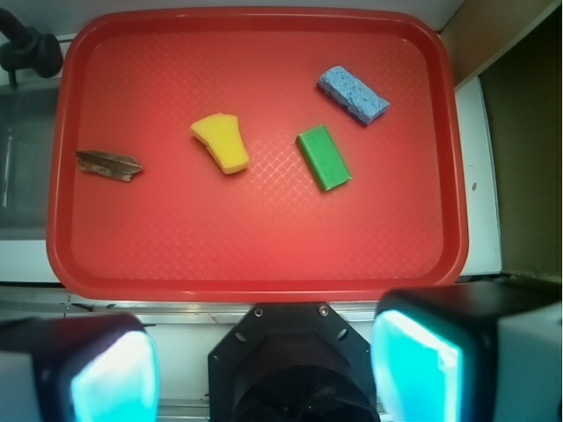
Relative to the camera, the point at (206, 387) sits at a depth of 27 centimetres.
The range from the camera to the point at (23, 241) is 28 centimetres.
The direct distance between the point at (135, 228) and the point at (189, 255) works out to 6 centimetres.
From the viewpoint of this photo, the point at (197, 154) is 29 centimetres away.
The depth at the point at (135, 228) is 28 centimetres.
The distance between the lens and the point at (362, 271) is 28 centimetres.
From where the picture was taken, the point at (189, 255) is about 28 centimetres away.
